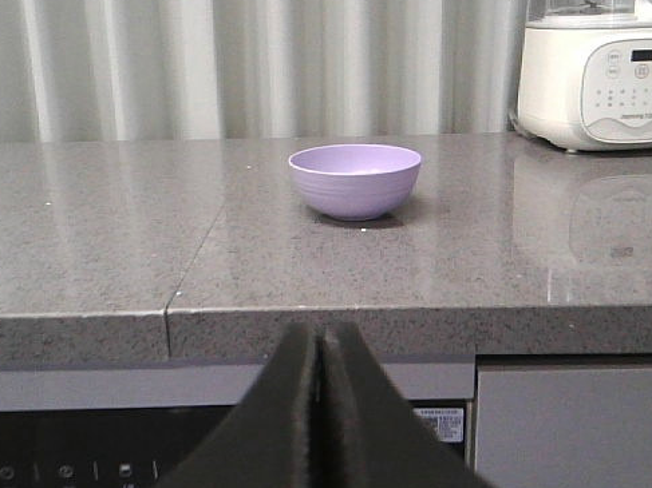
I want to know how far the point at (633,387) is from the camera. Roughly is fine.
Answer: approximately 0.51 m
How far into the scene is the point at (485,52), counting from the camera? Roughly is fine.
Answer: approximately 1.07 m
Estimate how far from the lens the point at (67,354) is. Roughly is fine.
Answer: approximately 0.49 m
Tell me how far it is between the point at (485,52) and the point at (339,44). Roughly is fine.
Answer: approximately 0.24 m
what depth is the point at (321,231) at
Roughly is fine.
Answer: approximately 0.63 m
Can you tell me whether the point at (362,348) or the point at (214,302) is closer to the camera?
Answer: the point at (362,348)
camera to the point at (339,44) distance pls
Roughly is fine.
Answer: approximately 1.05 m
